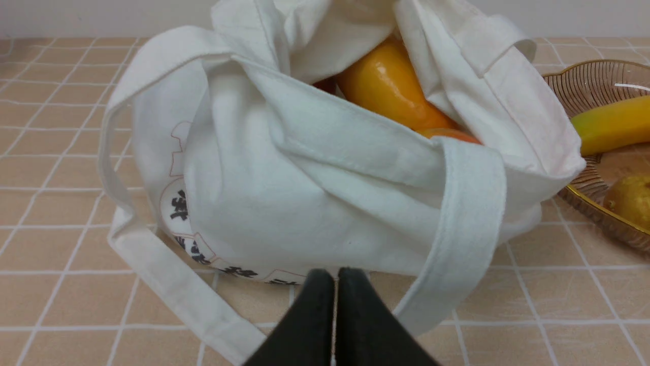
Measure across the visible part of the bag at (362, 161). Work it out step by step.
True size ≈ 29.0 cm
Opposite edges: (113, 199), (574, 129)
Size in pixels = sqrt((574 - 113)^2 + (199 - 129)^2) = 466 px
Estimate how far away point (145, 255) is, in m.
0.334
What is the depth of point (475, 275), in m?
0.193
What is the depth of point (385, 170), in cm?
22.1
